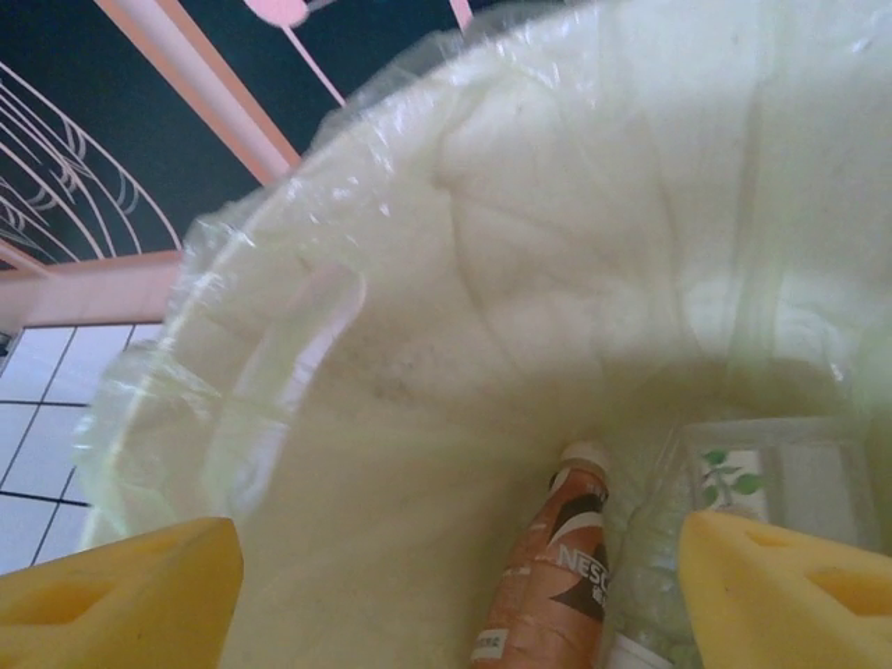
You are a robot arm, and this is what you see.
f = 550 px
### In a straight line, how far is the bin at <418, 279> from the fingertips? Roughly is fine.
11 cm

